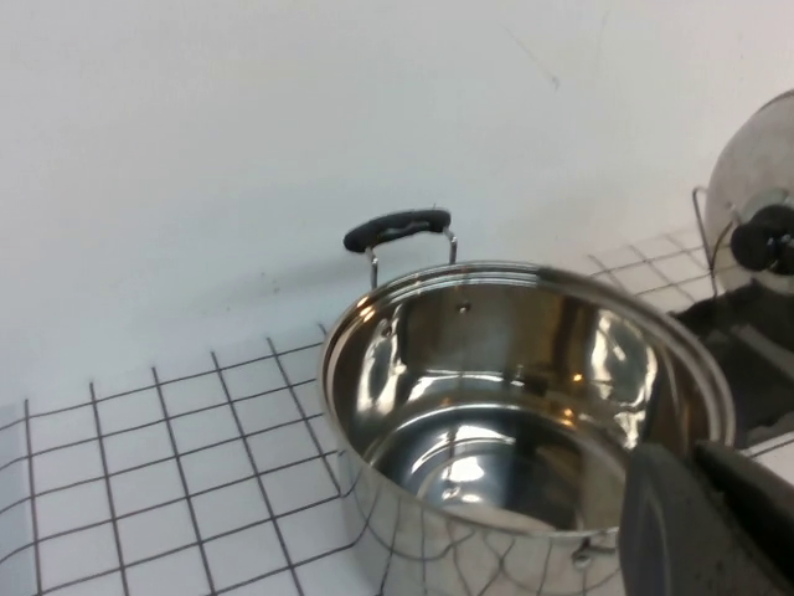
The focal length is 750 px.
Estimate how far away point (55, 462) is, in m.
0.558
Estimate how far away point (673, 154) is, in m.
0.761
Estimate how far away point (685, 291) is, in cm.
75.2
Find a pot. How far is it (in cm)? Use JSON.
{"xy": [494, 391], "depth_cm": 57.3}
